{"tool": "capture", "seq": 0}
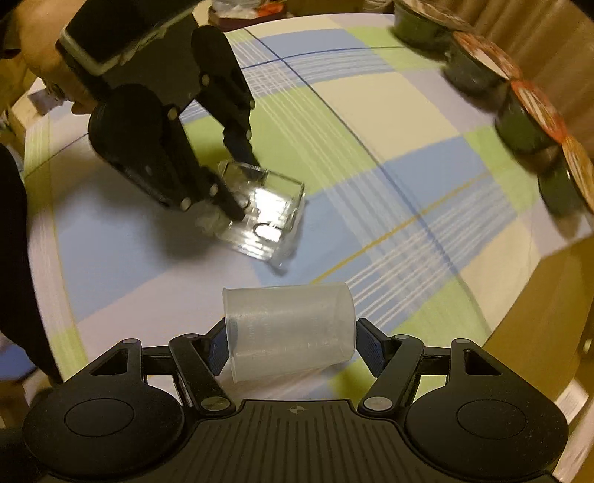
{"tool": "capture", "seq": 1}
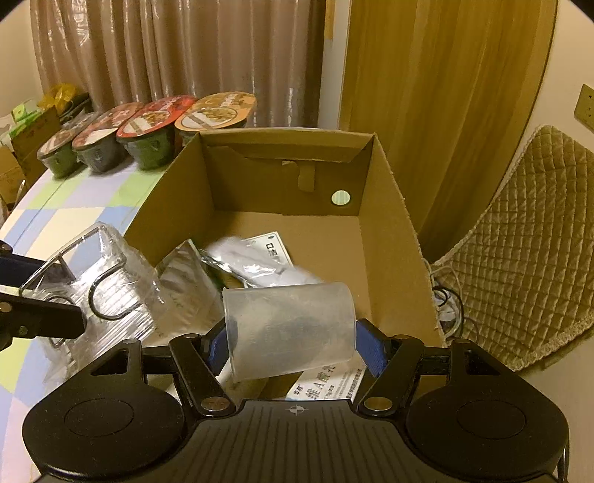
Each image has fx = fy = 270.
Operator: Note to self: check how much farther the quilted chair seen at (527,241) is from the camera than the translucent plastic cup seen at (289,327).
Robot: 0.320 metres.
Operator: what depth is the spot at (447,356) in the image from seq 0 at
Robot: 0.084 metres.
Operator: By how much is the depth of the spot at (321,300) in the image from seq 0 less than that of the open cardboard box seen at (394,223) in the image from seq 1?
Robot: 0.084 metres.
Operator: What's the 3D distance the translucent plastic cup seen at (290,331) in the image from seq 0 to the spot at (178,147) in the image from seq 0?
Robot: 0.120 metres.
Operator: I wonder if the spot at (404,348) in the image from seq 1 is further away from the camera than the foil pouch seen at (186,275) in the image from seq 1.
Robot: No.
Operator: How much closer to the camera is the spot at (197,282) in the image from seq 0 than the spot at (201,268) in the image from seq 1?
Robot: 0.050 metres.
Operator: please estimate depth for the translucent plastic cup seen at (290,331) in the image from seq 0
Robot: 0.137 metres.
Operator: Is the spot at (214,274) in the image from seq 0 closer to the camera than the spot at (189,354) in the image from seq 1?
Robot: No.
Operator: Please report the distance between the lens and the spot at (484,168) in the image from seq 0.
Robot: 0.303 metres.
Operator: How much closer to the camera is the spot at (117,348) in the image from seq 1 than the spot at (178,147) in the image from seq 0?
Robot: 0.065 metres.
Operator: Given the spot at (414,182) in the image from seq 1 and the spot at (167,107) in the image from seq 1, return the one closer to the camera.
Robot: The spot at (167,107) in the image from seq 1.
